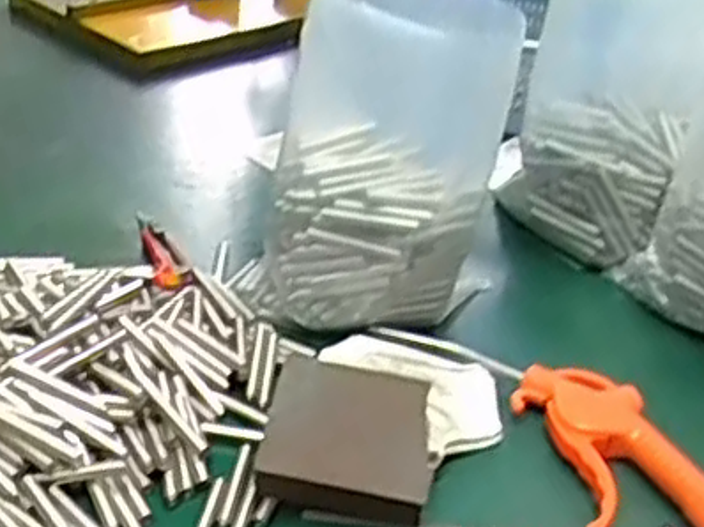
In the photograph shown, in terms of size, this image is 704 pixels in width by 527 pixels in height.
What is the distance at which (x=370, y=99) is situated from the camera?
0.714 metres

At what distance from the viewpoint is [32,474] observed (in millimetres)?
506

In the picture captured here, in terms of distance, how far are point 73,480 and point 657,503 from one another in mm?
292

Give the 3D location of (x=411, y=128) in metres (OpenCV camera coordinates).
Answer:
(0.039, -0.088, 0.694)

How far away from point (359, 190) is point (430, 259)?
59 millimetres

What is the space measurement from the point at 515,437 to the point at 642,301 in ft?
0.594

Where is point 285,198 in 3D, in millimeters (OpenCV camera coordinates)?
(-40, -39, 641)

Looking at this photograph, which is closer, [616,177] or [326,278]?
[326,278]

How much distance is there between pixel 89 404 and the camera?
1.780 feet

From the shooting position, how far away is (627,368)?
2.357ft

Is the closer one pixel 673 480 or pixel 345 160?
pixel 673 480

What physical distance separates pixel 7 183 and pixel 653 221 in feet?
1.645

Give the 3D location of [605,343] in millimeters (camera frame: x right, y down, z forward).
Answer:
(176, 56, 738)

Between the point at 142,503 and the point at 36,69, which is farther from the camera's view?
the point at 36,69

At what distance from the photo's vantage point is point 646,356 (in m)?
0.711

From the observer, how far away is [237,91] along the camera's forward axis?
42.91 inches

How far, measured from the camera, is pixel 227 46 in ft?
3.575

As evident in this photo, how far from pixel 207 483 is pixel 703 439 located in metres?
0.344

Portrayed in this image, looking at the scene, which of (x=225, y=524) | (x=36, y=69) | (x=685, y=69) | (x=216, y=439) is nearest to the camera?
(x=225, y=524)

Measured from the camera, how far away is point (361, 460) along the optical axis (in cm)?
50.1

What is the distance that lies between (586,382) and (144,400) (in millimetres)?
247

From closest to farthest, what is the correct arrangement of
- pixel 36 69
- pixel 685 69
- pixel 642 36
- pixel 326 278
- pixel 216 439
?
pixel 216 439
pixel 326 278
pixel 685 69
pixel 642 36
pixel 36 69

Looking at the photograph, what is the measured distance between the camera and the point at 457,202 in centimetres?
64.0
